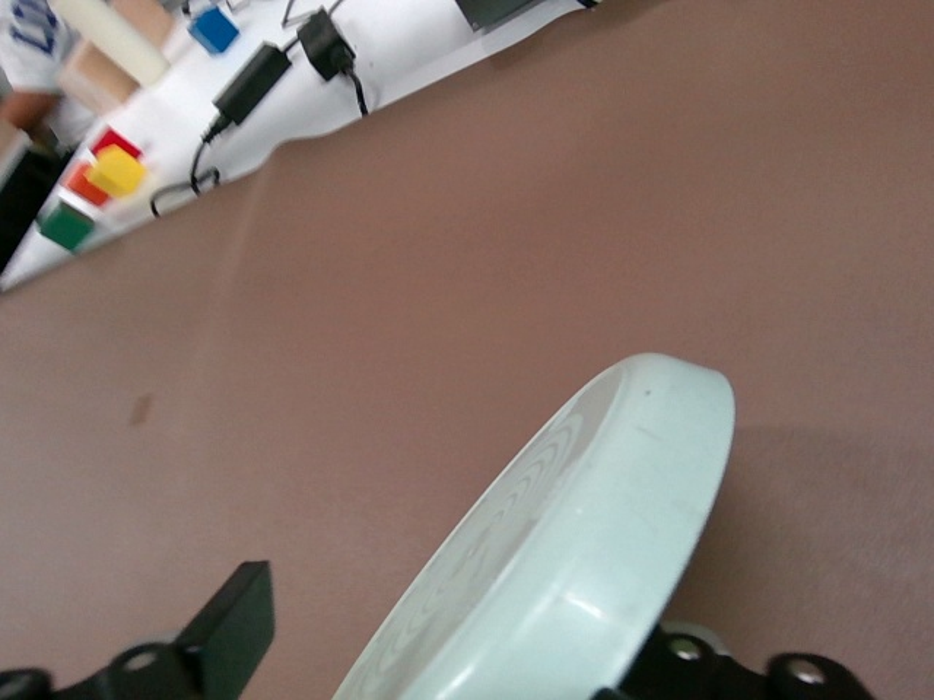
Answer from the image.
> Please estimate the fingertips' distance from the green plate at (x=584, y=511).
approx 7.4 cm
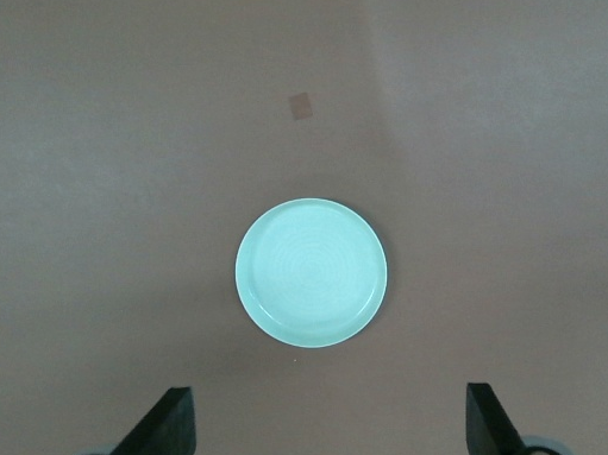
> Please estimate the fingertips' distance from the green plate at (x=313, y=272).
approx 41.3 cm
